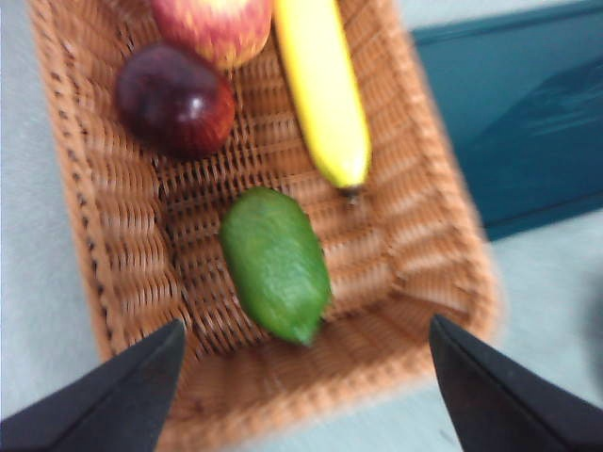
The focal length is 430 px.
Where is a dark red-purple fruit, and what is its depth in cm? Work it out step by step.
Location: (174, 99)
Opposite edges: (149, 145), (200, 57)
Apparent size = √((200 − 149)² + (145 − 57)²) = 102 px
Physical size ≈ 5.4 cm
Depth = focal length × physical size ÷ apparent size = 430 × 5.4 ÷ 102 = 22.8 cm
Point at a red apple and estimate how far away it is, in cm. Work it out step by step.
Location: (212, 23)
Opposite edges: (164, 35), (268, 35)
Apparent size = 268 − 164 = 104 px
Physical size ≈ 6.0 cm
Depth = focal length × physical size ÷ apparent size = 430 × 6.0 ÷ 104 = 24.8 cm
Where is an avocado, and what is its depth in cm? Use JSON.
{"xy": [275, 266], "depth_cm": 21.4}
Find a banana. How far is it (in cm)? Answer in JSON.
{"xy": [320, 94], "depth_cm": 25.2}
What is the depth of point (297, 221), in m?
0.222
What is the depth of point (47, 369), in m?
0.251
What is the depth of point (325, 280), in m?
0.225
